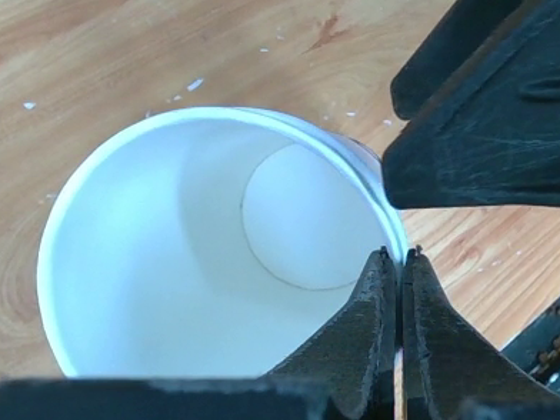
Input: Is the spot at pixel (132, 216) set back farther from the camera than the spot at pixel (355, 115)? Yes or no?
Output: no
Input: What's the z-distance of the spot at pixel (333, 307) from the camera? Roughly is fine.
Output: around 0.19 m
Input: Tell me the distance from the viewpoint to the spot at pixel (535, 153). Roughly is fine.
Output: around 0.12 m
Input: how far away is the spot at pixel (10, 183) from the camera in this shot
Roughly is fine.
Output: around 0.29 m
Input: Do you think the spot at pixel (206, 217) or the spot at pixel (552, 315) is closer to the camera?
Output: the spot at pixel (206, 217)
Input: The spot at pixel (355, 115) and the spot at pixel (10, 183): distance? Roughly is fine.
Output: around 0.16 m
